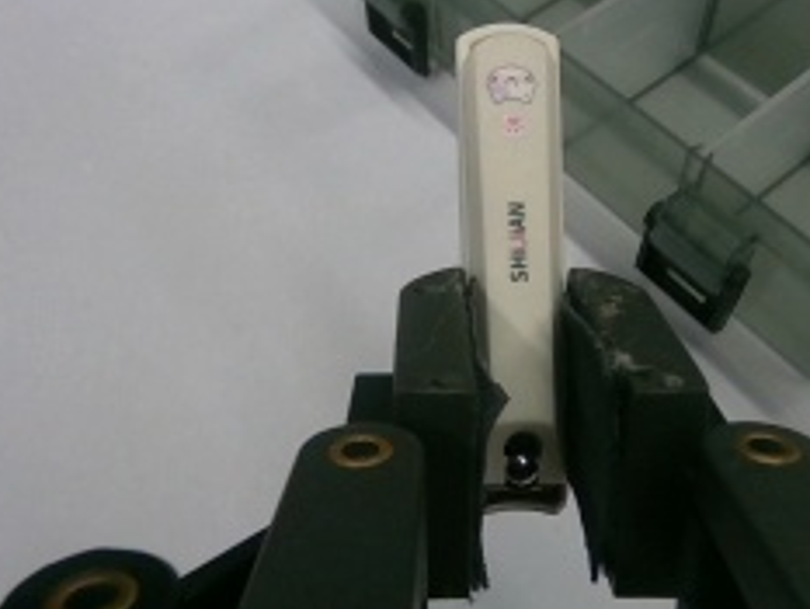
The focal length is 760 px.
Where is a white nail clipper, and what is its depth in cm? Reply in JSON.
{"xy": [505, 53], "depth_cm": 10.0}
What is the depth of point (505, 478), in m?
0.10
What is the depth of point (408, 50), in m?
0.22
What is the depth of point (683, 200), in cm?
16.4
